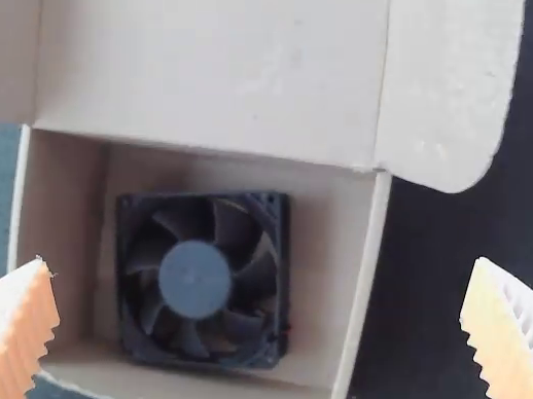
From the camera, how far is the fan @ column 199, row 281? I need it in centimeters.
approx. 30.3 cm
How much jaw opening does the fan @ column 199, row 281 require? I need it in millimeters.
approx. 95 mm
